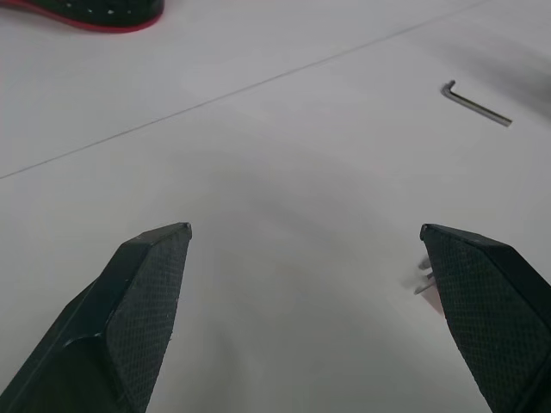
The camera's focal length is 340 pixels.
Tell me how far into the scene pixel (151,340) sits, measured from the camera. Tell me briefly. Pixel (151,340) sits about 7.1 cm away.
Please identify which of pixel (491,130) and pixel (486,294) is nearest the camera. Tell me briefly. I'd say pixel (486,294).
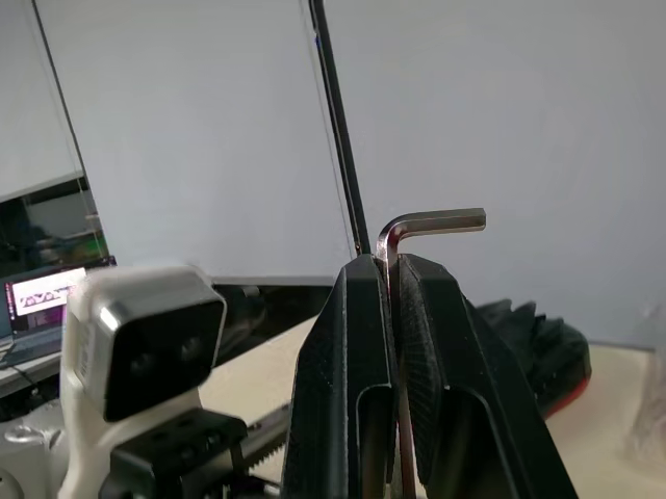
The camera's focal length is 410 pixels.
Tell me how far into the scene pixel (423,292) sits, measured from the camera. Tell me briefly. Pixel (423,292) sits about 7.4 cm away.
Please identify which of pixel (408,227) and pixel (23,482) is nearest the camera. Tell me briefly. I'd say pixel (408,227).
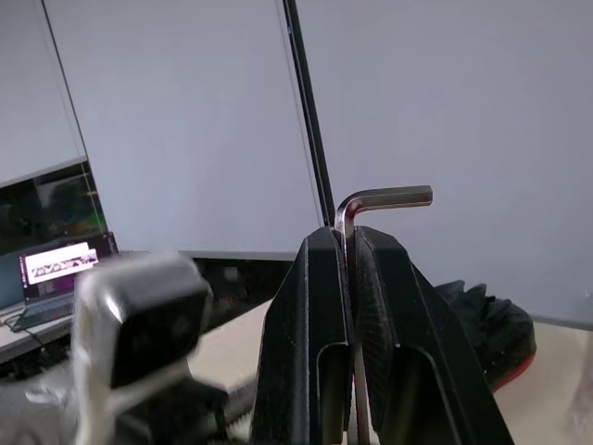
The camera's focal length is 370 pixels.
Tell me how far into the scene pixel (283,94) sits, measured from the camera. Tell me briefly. Pixel (283,94) sits about 95.9 cm away.
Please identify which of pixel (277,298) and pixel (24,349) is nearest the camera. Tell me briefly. I'd say pixel (277,298).
